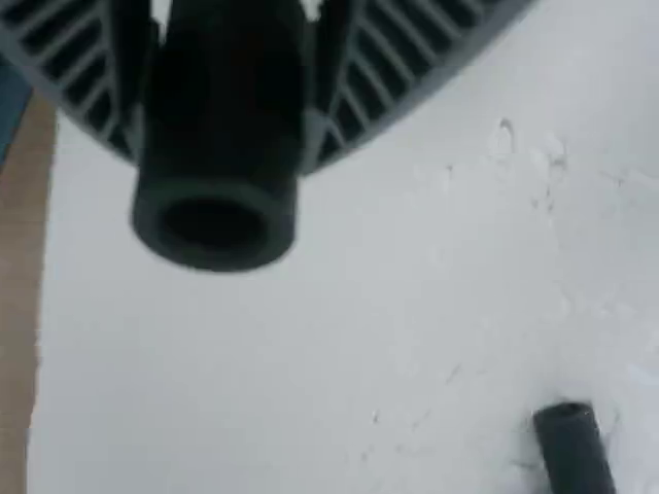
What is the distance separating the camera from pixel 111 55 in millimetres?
71

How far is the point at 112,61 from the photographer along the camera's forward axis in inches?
2.82

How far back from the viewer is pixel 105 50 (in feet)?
0.23

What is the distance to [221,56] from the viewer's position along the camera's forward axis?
7.9 centimetres

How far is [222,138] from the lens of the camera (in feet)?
0.24

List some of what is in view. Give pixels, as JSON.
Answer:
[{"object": "black sleeve", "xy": [216, 166]}]

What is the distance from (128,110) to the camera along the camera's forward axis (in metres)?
0.08

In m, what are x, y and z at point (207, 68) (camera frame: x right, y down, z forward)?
(-0.019, -0.028, 0.078)

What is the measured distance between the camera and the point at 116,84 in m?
0.07

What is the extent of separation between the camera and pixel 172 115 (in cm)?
7.5

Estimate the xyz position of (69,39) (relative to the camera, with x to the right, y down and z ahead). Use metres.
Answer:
(-0.037, -0.029, 0.068)
